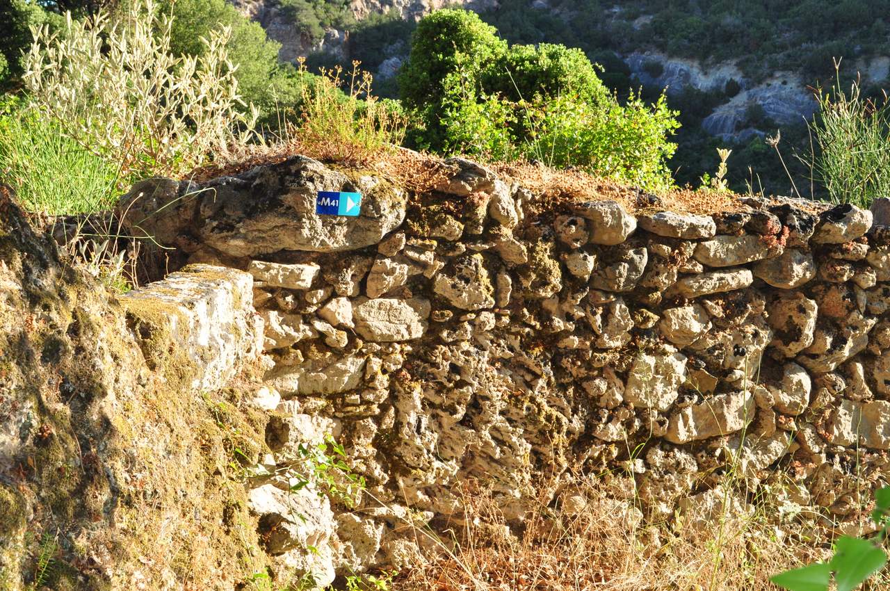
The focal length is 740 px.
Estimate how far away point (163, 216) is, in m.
3.25
